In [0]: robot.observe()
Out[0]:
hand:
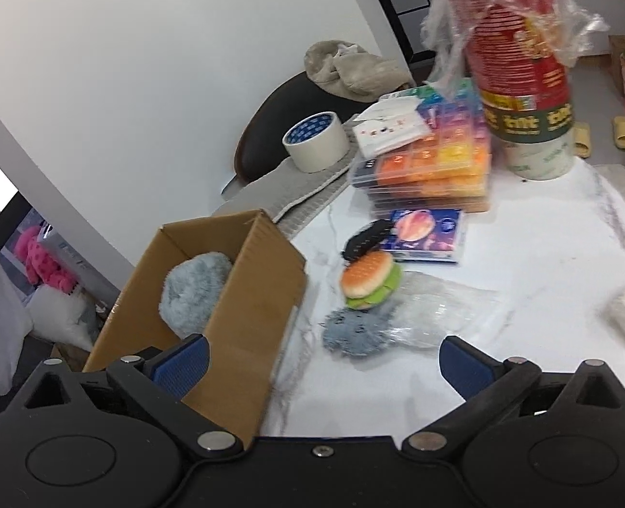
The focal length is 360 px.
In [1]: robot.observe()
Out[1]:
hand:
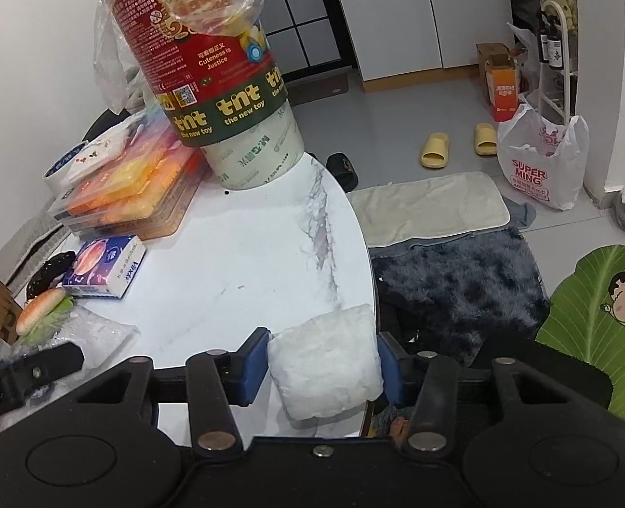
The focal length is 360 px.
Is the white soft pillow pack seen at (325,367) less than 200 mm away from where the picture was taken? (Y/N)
Y
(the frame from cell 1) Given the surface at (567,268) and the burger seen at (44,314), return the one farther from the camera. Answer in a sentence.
Given the surface at (567,268) and the burger seen at (44,314), the farther one from the lens is the surface at (567,268).
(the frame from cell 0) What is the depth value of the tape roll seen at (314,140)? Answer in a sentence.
The tape roll seen at (314,140) lies at roughly 460 mm from the camera.
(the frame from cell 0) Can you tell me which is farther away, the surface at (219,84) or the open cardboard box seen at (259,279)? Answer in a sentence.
As for the surface at (219,84) and the open cardboard box seen at (259,279), the farther away is the surface at (219,84).
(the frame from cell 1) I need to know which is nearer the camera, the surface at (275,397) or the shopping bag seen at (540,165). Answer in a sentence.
Between the surface at (275,397) and the shopping bag seen at (540,165), the one that comes first in depth is the surface at (275,397).
